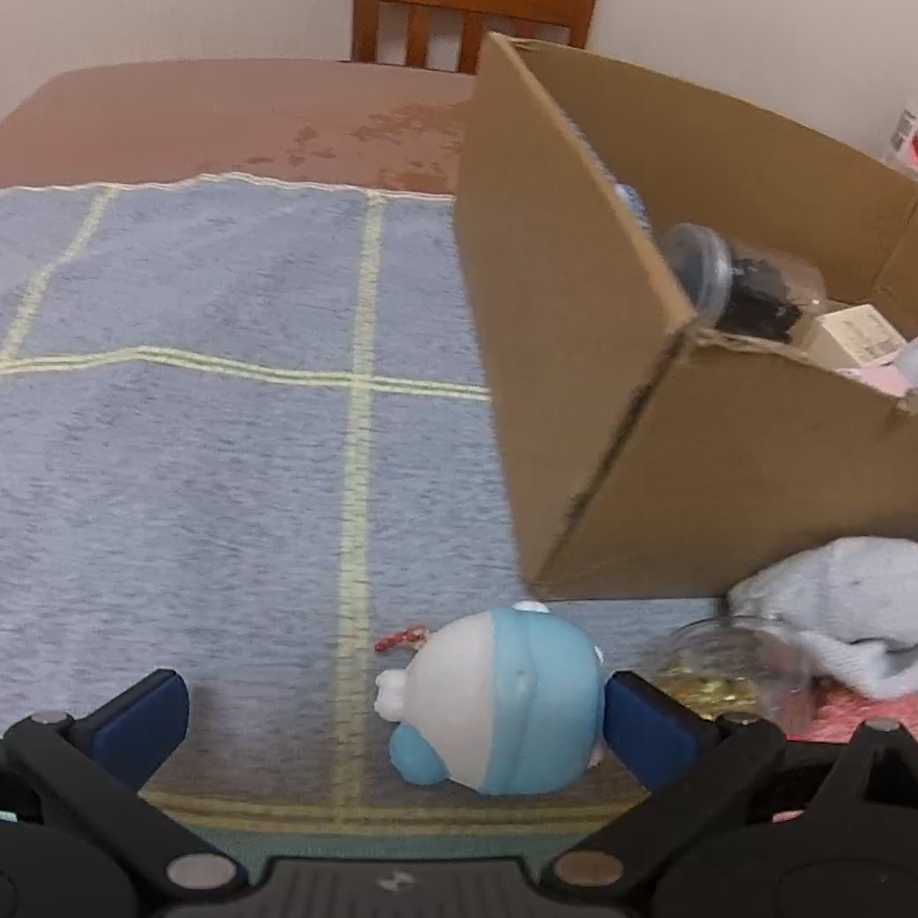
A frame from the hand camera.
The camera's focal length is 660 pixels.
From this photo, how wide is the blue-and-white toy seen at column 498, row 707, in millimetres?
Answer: 49 millimetres.
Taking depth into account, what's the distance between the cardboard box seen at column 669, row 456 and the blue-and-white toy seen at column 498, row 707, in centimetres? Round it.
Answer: 7 centimetres.
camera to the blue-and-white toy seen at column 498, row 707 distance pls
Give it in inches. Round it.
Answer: 5 inches.
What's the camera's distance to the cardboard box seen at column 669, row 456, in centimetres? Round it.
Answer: 14 centimetres.
